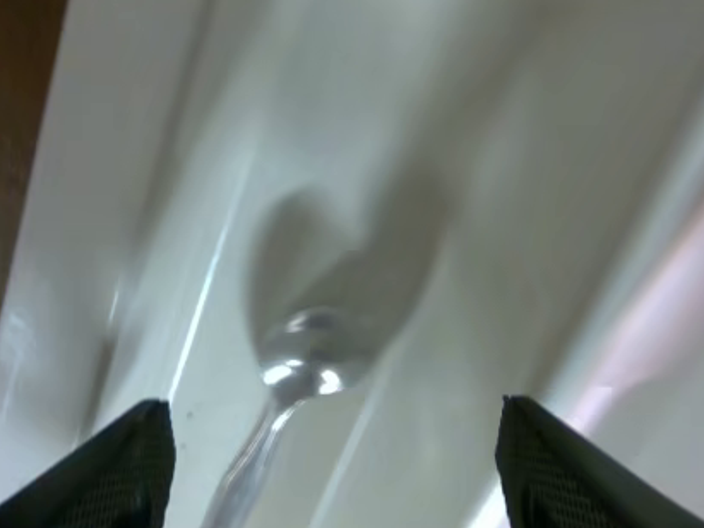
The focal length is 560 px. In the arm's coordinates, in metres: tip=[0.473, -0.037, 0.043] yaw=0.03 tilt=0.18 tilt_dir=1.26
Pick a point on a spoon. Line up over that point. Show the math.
Spoon: pixel (316, 355)
Going straight down, the gripper lands at: (324, 311)
Offset right in the picture ≈ -0.001 m
Offset up in the picture ≈ -0.013 m
Picture right, in the arm's axes = (cos(yaw), sin(yaw)) = (cos(0.03), sin(0.03)) = (1.000, 0.030)
Picture up, in the arm's axes = (-sin(yaw), cos(yaw)) = (-0.030, 1.000)
Move = offset right × picture right + offset up × picture up = -0.001 × (1.000, 0.030) + (-0.013) × (-0.030, 1.000) = (-0.001, -0.013) m
Goal = tip + move = (0.473, -0.037) + (-0.001, -0.013) = (0.472, -0.050) m
Distance to move = √((-0.001)² + (-0.013)²) = 0.013 m
Already lined up (within 0.02 m)? 0.013 < 0.02, so yes
